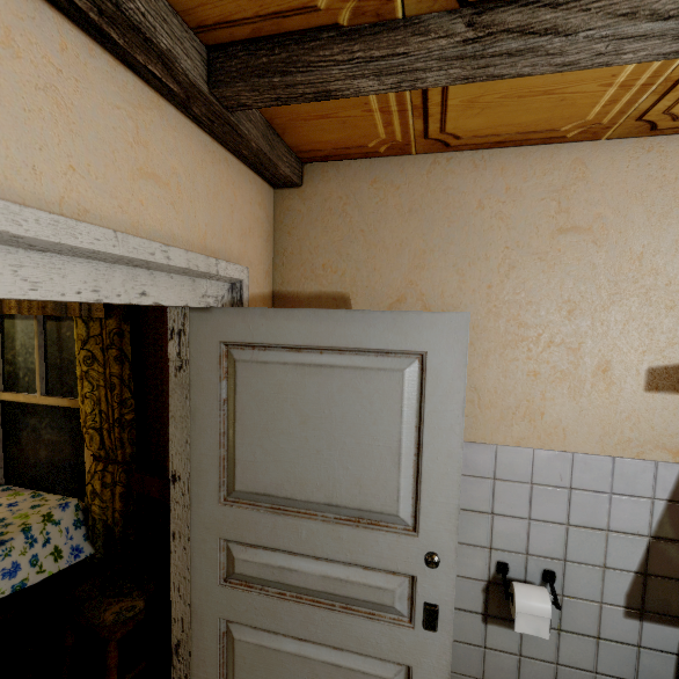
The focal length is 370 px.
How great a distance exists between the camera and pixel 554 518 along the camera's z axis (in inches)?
72.5

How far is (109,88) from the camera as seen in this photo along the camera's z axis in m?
1.03

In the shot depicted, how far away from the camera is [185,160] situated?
135 cm

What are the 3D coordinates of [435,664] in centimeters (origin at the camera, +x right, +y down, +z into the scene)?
(36, 123, 138)

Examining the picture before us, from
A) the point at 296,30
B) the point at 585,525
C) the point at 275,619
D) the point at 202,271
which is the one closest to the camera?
the point at 296,30

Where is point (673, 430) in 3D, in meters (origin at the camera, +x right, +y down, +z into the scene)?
(1.53, 0.42, 1.70)

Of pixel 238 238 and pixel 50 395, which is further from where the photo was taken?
pixel 50 395

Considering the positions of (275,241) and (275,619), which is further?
(275,241)

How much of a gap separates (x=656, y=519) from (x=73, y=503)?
10.7 feet

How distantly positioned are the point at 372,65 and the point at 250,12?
0.36 meters

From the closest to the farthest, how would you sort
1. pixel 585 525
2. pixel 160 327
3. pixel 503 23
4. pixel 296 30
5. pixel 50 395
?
pixel 503 23, pixel 296 30, pixel 585 525, pixel 160 327, pixel 50 395

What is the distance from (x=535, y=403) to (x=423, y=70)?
152cm

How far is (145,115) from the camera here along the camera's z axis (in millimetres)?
1161

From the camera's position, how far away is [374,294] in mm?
1994

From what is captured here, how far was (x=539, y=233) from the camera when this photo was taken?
5.87 feet

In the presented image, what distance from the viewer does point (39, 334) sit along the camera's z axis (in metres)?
2.61

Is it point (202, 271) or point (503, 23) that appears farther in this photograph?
point (202, 271)

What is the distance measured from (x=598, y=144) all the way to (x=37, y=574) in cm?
359

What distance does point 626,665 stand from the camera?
180 centimetres

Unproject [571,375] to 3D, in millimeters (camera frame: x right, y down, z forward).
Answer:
(1118, 177, 1789)

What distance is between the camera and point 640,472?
1743mm

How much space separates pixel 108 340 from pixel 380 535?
1874mm

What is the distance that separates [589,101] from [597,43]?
0.54m
